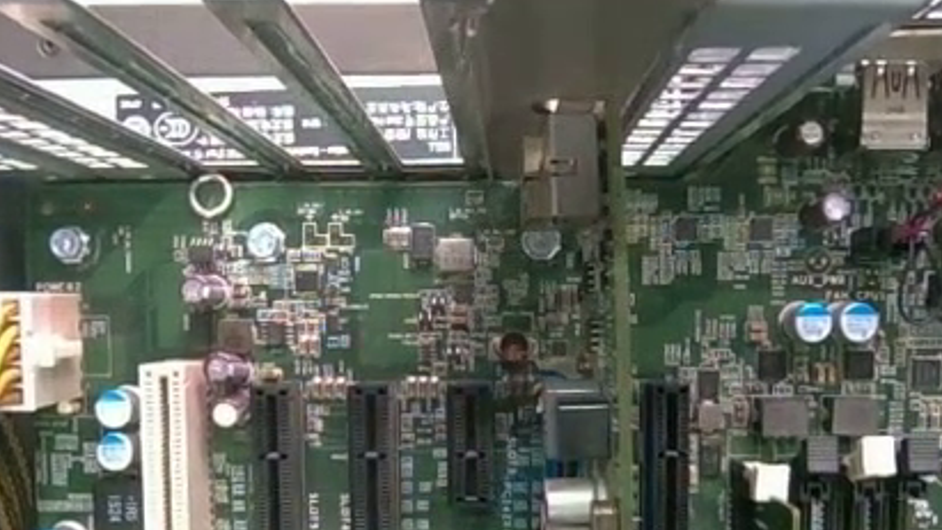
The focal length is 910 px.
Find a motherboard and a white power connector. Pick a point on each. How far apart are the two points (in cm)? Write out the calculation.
Motherboard: pixel (940, 510), depth: about 19.6 cm
White power connector: pixel (49, 315), depth: about 17.8 cm
Gap across the image: about 19.0 cm
Depth gap = 19.6 - 17.8 = 1.8 cm
Total distance = sqrt(gap across the image^2 + depth gap^2) = sqrt(19.0^2 + 1.8^2) = 19.1 cm
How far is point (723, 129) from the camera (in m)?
0.143
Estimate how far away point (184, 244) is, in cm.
19.2
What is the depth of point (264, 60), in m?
0.107
